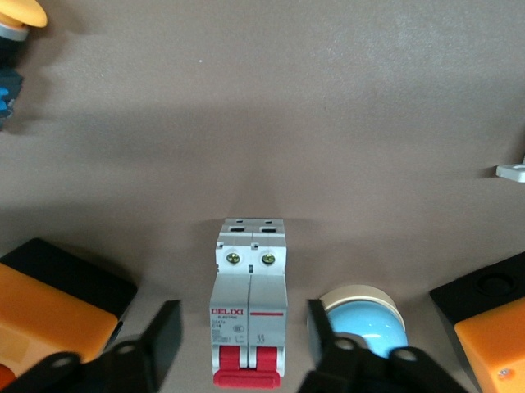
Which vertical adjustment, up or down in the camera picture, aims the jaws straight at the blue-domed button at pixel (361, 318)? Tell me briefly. In the picture, down.
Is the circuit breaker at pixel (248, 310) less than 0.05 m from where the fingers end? Yes
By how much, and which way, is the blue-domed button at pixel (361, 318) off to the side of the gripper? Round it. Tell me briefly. It's 0.07 m to the right.
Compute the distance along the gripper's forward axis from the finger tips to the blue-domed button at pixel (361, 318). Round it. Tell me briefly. Estimated 0.02 m.
